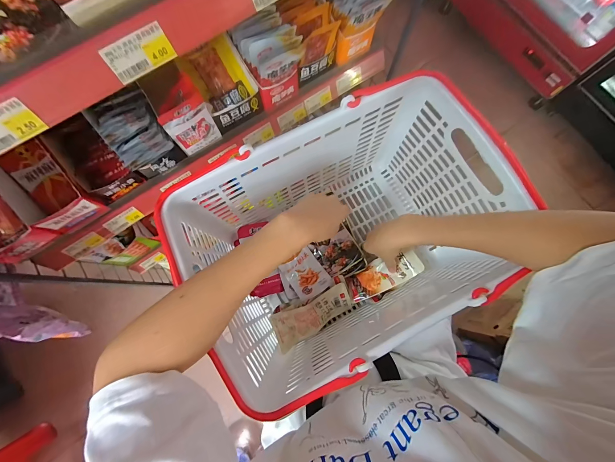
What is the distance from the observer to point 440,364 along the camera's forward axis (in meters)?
0.479

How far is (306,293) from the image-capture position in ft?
1.625

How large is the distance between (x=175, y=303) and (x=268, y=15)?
403mm

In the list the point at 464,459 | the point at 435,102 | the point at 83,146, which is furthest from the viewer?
the point at 83,146

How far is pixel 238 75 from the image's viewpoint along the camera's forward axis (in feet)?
1.521

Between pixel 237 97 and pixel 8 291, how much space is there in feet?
1.652

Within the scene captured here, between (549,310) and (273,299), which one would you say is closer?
(549,310)

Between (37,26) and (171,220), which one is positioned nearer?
(37,26)

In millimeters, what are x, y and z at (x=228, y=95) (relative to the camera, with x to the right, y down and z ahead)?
(-136, -233, 464)

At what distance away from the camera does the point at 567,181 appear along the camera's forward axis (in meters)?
1.154

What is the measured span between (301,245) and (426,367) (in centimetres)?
31.3

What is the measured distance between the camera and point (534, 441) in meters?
0.208

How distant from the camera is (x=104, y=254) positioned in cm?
56.2

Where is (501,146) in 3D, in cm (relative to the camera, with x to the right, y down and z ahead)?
(25.4, -11.1, 35.5)

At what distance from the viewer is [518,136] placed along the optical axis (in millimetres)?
1245

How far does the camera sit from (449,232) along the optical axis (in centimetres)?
35.7

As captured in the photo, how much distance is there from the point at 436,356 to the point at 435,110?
412 mm

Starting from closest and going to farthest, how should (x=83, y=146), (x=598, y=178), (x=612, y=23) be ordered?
(x=83, y=146) < (x=612, y=23) < (x=598, y=178)

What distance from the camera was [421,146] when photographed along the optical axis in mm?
462

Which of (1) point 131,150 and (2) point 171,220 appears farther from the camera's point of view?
(1) point 131,150

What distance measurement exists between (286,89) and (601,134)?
1284mm

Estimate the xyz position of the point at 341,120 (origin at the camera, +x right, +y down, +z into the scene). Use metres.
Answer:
(0.048, -0.158, 0.388)

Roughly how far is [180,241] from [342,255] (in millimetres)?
281
